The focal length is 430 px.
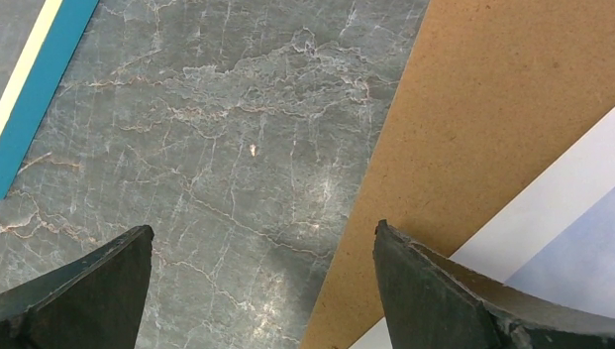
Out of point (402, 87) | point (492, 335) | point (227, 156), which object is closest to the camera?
point (492, 335)

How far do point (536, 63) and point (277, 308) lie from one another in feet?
0.43

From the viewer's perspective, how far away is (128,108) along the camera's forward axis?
225mm

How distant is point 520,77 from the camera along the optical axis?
0.15 meters

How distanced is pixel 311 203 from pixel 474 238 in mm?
63

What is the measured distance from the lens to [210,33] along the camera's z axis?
0.21 metres

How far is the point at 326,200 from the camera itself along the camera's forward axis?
177mm

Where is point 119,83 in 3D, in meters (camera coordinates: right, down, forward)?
(-0.105, -0.050, 0.229)

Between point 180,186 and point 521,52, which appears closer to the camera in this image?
point 521,52

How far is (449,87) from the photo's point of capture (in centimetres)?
16.0

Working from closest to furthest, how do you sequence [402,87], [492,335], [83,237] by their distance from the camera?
[492,335], [402,87], [83,237]

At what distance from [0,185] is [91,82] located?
0.09 metres

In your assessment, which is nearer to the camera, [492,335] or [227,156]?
[492,335]

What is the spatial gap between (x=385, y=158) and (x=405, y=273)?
0.06 metres

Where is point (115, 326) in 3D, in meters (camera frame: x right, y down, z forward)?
(-0.050, 0.040, 0.106)

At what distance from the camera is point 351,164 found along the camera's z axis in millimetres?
175

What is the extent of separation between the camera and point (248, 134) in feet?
0.64

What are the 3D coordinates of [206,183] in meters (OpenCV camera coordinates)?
(-0.048, 0.005, 0.200)

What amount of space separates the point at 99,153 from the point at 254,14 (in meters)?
0.11

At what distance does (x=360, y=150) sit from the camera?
0.17 m

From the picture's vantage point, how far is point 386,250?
13.4cm

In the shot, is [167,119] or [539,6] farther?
[167,119]

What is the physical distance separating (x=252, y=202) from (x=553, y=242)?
113 mm
